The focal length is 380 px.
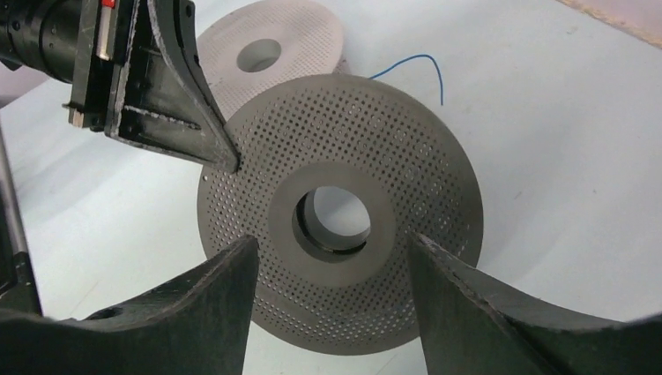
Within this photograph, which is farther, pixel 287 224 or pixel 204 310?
pixel 287 224

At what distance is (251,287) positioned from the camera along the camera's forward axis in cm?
13.2

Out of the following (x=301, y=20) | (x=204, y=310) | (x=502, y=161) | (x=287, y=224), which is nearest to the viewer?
(x=204, y=310)

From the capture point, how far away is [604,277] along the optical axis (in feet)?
1.004

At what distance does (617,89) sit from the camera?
15.34 inches

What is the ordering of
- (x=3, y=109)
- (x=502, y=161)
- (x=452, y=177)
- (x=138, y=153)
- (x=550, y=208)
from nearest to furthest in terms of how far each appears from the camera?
(x=452, y=177)
(x=550, y=208)
(x=502, y=161)
(x=138, y=153)
(x=3, y=109)

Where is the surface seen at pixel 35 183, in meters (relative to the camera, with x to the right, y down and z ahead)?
(-0.405, -0.006, 0.517)

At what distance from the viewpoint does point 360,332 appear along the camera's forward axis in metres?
0.268

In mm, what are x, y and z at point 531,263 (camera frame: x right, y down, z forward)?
(174, 66, 324)

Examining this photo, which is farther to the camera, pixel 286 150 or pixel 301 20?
pixel 301 20

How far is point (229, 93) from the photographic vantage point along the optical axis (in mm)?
417

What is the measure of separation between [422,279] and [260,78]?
34.8 centimetres

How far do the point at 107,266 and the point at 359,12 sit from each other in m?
0.459

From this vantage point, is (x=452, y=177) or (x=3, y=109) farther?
(x=3, y=109)

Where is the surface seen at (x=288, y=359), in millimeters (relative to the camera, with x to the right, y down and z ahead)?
(-37, 152, 330)

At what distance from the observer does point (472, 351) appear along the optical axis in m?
0.079

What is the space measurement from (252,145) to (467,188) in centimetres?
14.3

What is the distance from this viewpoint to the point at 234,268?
11.0cm

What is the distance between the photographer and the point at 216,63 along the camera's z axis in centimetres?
44.7

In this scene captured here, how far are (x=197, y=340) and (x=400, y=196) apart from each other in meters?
0.182

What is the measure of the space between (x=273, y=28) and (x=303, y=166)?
274mm

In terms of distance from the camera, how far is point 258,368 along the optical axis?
0.332 m

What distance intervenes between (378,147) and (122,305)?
0.184m
